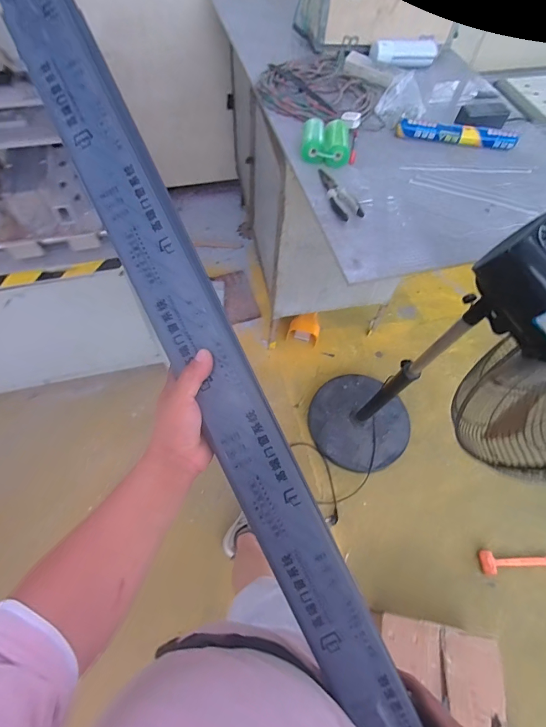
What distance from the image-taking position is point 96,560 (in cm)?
33.8

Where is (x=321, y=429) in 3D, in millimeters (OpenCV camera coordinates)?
(198, 270, 1518)

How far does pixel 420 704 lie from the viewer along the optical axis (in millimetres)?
451

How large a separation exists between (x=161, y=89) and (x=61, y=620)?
83.26 inches

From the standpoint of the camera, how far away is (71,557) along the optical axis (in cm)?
34.5

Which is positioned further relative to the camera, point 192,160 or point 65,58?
point 192,160

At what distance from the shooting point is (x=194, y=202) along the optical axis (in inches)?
85.06

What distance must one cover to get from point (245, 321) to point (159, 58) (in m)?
1.227

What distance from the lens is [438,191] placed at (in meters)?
0.899

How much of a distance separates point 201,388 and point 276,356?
1321mm

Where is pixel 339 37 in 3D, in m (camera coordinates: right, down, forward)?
(0.201, -0.983, 1.121)

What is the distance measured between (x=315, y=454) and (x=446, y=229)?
100.6 cm

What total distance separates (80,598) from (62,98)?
0.527m

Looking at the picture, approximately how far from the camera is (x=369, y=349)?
1827 millimetres

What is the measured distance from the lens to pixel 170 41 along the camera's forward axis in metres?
1.633

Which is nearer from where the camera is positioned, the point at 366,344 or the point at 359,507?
the point at 359,507

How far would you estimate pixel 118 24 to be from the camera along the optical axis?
1519 millimetres

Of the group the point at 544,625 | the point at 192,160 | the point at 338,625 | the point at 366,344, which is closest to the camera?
the point at 338,625

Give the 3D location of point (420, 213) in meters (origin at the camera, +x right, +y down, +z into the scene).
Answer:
(0.331, -0.339, 0.838)

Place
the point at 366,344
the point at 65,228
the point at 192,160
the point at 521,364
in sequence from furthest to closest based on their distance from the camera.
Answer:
the point at 192,160, the point at 366,344, the point at 65,228, the point at 521,364

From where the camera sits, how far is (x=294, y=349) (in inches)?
68.41

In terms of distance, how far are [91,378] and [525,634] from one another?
1914mm
